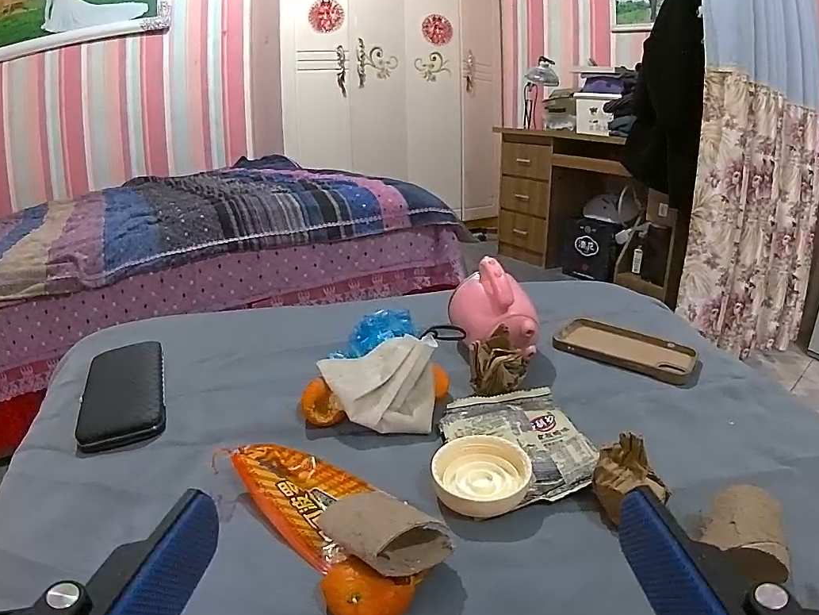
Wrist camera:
Operator: Any idea how wide the small paper cup at <484, 476> is, in cm?
Robot: Close to 6.0 cm.
Operator: Checking: how far is the pink piggy bank at <487, 301> from my camera right now, in cm?
Robot: That's 43.4 cm.
